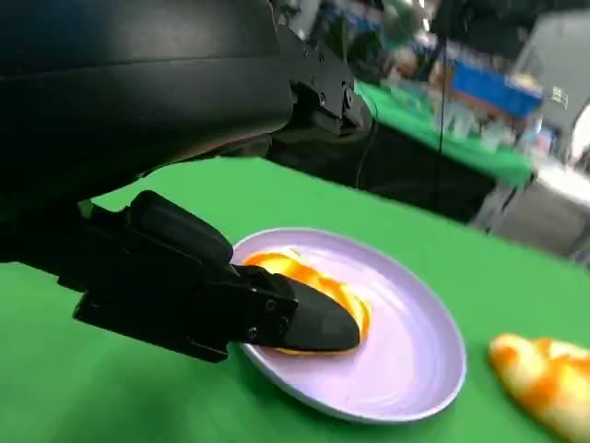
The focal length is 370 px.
what depth is the spot at (490, 90) at
Roughly is fine. Say it as you would aloud.
Thirty-eight inches.
What's the 3D distance the spot at (135, 355) to the spot at (490, 90)? Roughly is fine. Say it as you would aloud.
Forty-two inches.
need distance the spot at (475, 39) to the spot at (255, 408)
Roughly is fine. Say it as you would aloud.
One hundred four inches.
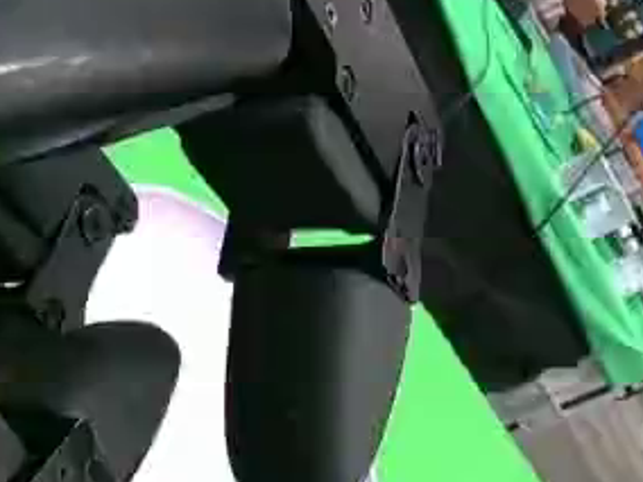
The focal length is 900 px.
what depth is the spot at (478, 84) at
Roughly is fine. Say it as you would aloud.
Forty-one inches.
What's the 3D distance the spot at (487, 460) to the spot at (478, 84)? Roughly is fine. Say it as you would aloud.
Twenty-one inches.
need distance the spot at (191, 372) to the spot at (499, 41)
Roughly is fine. Say it as you would aloud.
Thirty-four inches.
